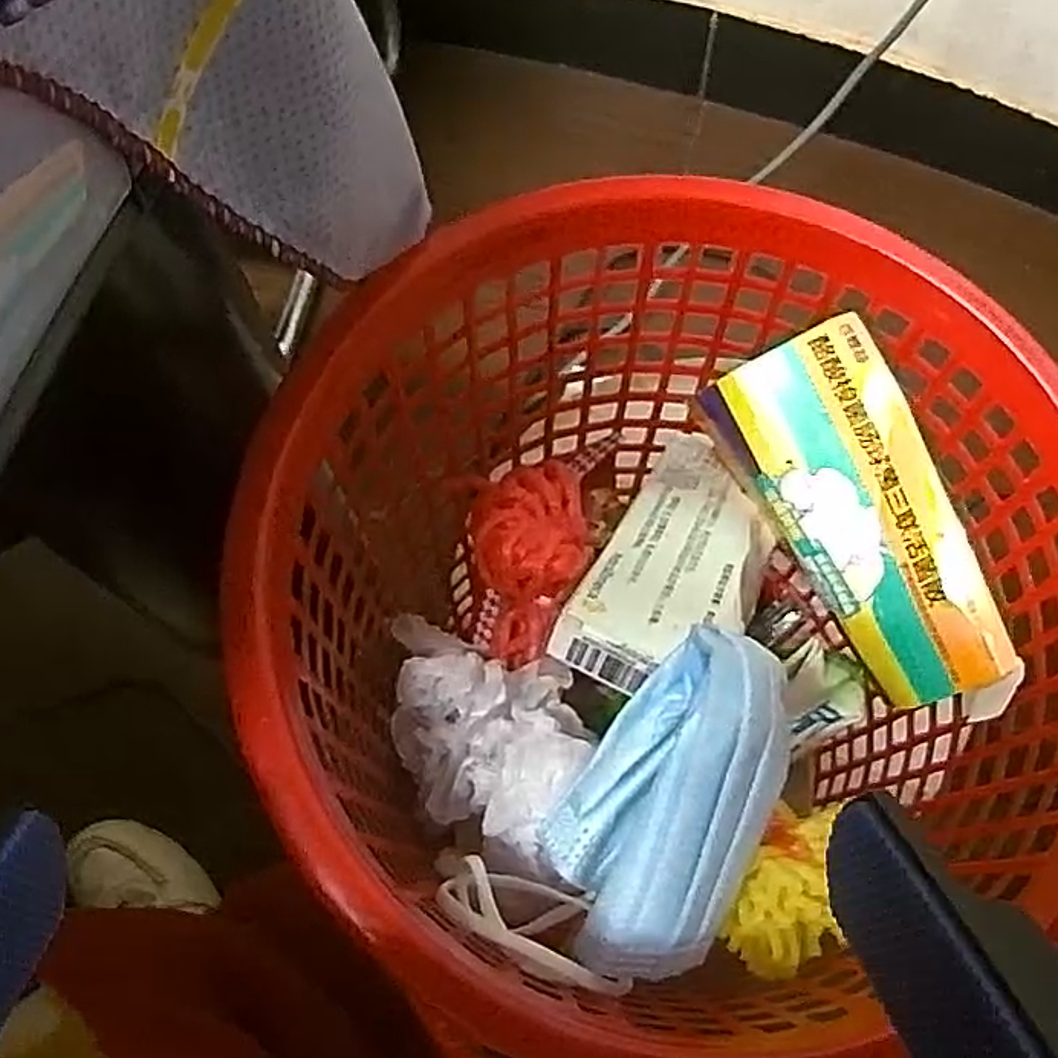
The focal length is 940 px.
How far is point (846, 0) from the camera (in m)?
0.767
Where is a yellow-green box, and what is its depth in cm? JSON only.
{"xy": [867, 512], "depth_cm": 23.0}
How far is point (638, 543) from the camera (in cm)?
24.0
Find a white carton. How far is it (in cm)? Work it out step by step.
Position in the image: (653, 574)
Endpoints: (610, 536), (748, 620)
Size in the image = √((748 - 610)² + (620 - 536)²) = 162 px
True size ≈ 4.2 cm
Distance = focal length × true size / size in the image = 940 × 4.2 / 162 = 24.4 cm
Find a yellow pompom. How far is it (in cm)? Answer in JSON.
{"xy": [775, 902], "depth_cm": 19.1}
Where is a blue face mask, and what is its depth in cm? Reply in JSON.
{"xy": [668, 803], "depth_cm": 17.9}
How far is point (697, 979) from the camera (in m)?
0.203
